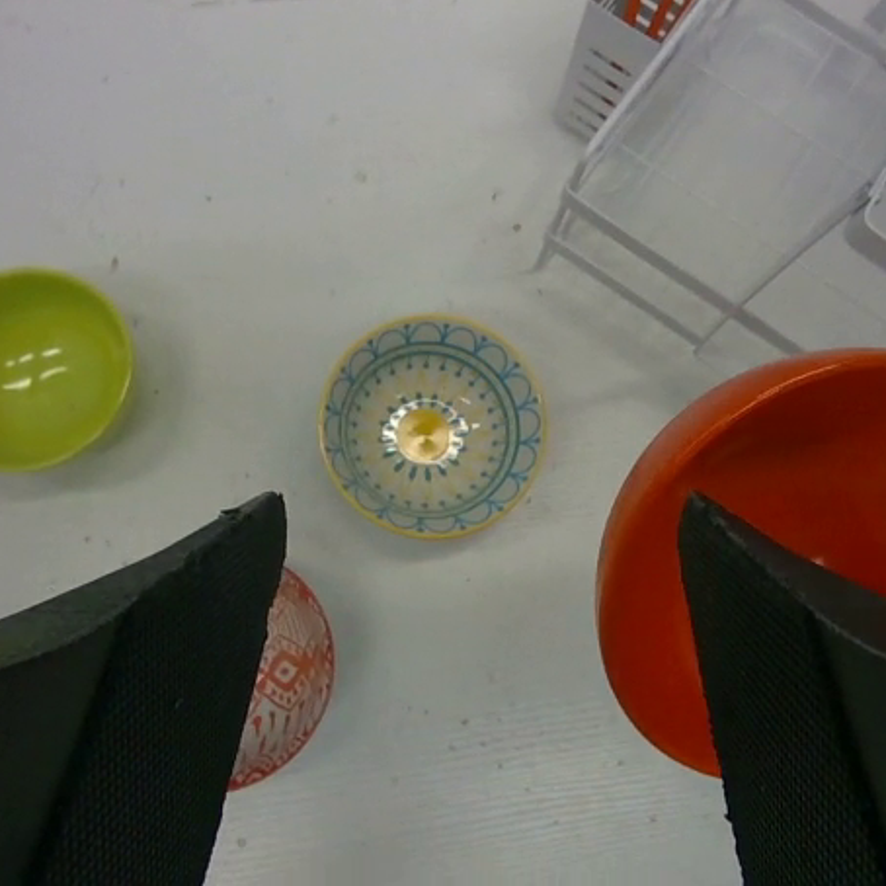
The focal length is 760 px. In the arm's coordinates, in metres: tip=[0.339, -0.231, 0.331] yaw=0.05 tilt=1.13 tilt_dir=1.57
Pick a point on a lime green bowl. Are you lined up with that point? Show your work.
Lime green bowl: at (20, 365)
Going straight down, the gripper lands at: (432, 615)
Error right in the picture ≈ -0.238 m
Error up in the picture ≈ 0.134 m
Picture right, in the arm's axes = (cos(yaw), sin(yaw)) = (cos(0.05), sin(0.05)) = (0.999, 0.050)
Picture up, in the arm's axes = (-sin(yaw), cos(yaw)) = (-0.050, 0.999)
Move = error right * picture right + error up * picture up = -0.238 * (0.999, 0.050) + 0.134 * (-0.050, 0.999) = (-0.244, 0.122) m
Target = tip + move = (0.339, -0.231) + (-0.244, 0.122) = (0.095, -0.109) m
Distance to move = sqrt((-0.244)^2 + 0.122^2) = 0.273 m
Lined up (within 0.02 m)? 0.273 >= 0.02, so no
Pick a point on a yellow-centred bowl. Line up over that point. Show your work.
Yellow-centred bowl: at (432, 426)
Going straight down, the gripper lands at: (432, 615)
Error right in the picture ≈ -0.004 m
Error up in the picture ≈ 0.107 m
Picture right, in the arm's axes = (cos(yaw), sin(yaw)) = (cos(0.05), sin(0.05)) = (0.999, 0.050)
Picture up, in the arm's axes = (-sin(yaw), cos(yaw)) = (-0.050, 0.999)
Move = error right * picture right + error up * picture up = -0.004 * (0.999, 0.050) + 0.107 * (-0.050, 0.999) = (-0.009, 0.107) m
Target = tip + move = (0.339, -0.231) + (-0.009, 0.107) = (0.330, -0.124) m
Distance to move = sqrt((-0.009)^2 + 0.107^2) = 0.107 m
Lined up before the move (within 0.02 m)? 0.107 >= 0.02, so no
